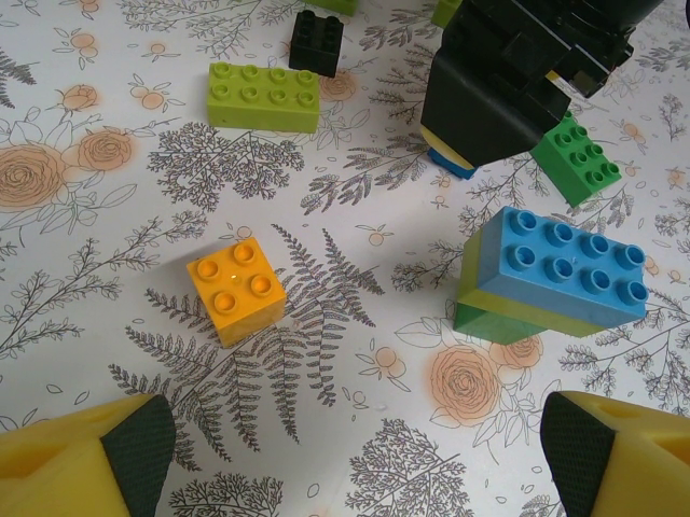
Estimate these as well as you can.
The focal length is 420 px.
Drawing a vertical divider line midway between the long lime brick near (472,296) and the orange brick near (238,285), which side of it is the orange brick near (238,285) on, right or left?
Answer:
left
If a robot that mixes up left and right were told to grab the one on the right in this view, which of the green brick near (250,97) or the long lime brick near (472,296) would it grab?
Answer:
the green brick
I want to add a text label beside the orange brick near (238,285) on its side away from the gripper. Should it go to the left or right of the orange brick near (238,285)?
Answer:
left
